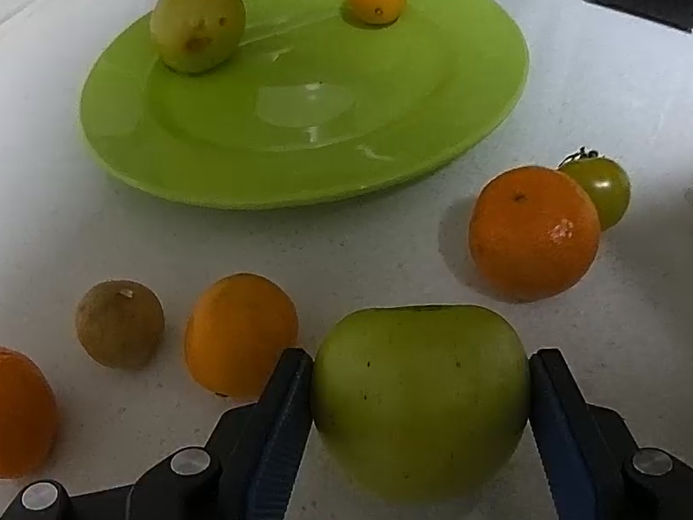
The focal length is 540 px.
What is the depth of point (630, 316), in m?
0.169
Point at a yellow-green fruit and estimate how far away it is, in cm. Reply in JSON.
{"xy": [197, 23], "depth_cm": 22.2}
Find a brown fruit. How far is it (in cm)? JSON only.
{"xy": [120, 323], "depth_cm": 13.7}
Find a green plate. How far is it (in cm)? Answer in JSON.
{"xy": [303, 148], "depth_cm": 21.0}
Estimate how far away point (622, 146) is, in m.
0.229
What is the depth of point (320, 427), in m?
0.107
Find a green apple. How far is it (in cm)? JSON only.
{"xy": [421, 400], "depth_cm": 9.7}
